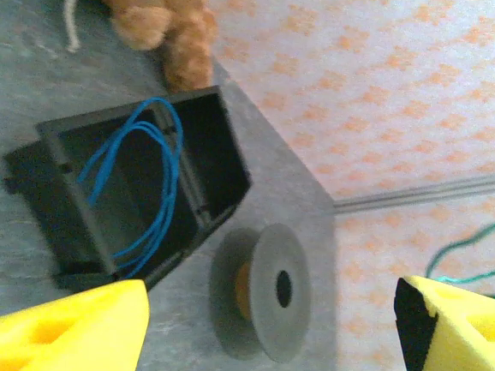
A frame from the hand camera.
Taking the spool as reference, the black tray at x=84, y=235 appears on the left side in the photo.
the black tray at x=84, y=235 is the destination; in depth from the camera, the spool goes closer
